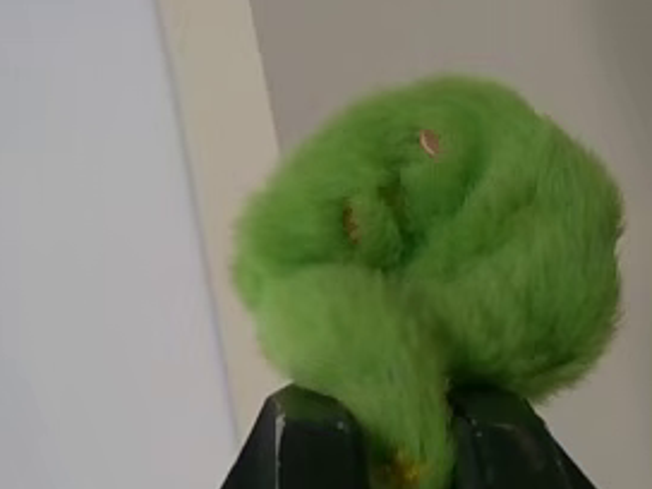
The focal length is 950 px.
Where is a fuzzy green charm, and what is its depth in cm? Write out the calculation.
Pixel: (425, 250)
Opposite edges: (281, 167), (530, 399)
Size in pixels = sqrt((530 - 281)^2 + (399 - 167)^2) = 340 px
Physical size ≈ 3.7 cm
Distance = focal length * physical size / size in pixels = 950 * 3.7 / 340 = 10.3 cm
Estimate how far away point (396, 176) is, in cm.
10.3
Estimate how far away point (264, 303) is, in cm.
9.7
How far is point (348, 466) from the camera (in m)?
0.07
